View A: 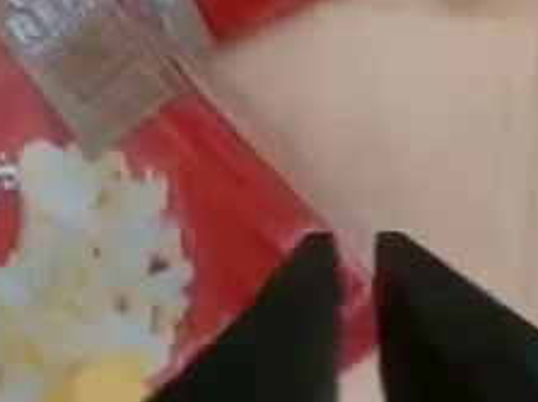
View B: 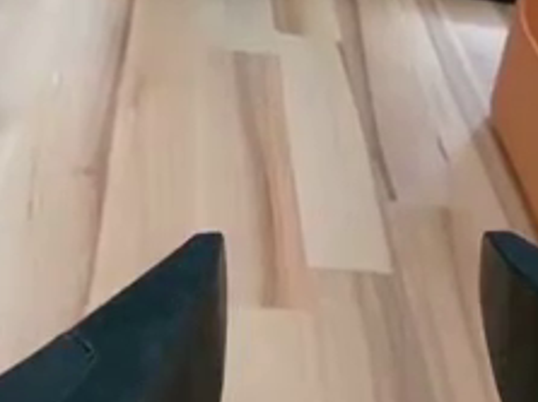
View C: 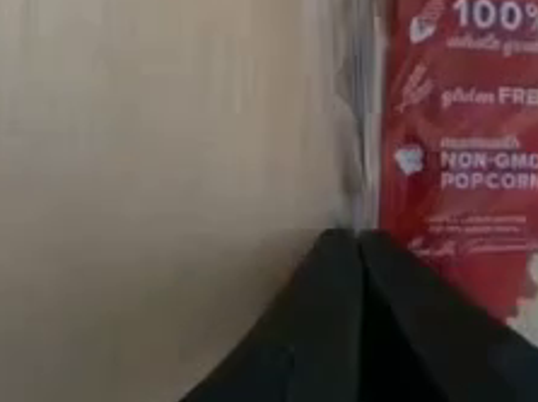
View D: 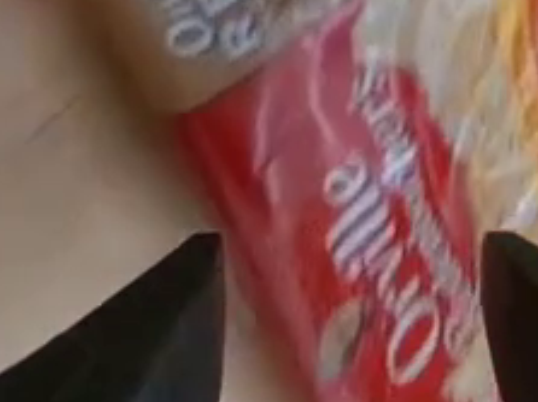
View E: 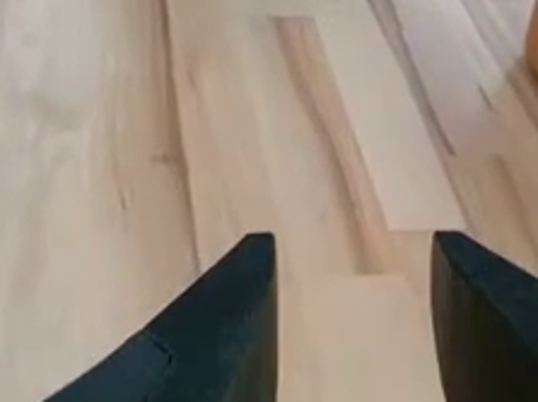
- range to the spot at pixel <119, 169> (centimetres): 37.4
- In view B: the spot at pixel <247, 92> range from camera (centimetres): 44.8
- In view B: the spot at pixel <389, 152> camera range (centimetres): 43.4
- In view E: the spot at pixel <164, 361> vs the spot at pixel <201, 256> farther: spot at pixel <201, 256>
